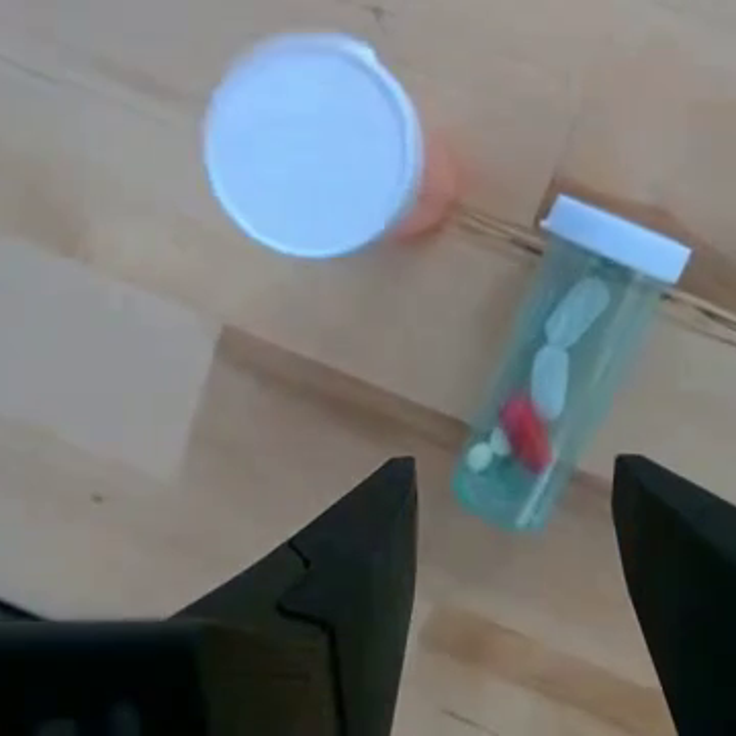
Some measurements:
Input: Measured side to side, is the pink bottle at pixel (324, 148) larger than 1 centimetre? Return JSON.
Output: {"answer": true}
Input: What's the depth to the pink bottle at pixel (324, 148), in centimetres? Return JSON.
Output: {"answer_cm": 7.8}
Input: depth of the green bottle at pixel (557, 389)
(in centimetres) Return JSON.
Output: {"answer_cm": 14.5}
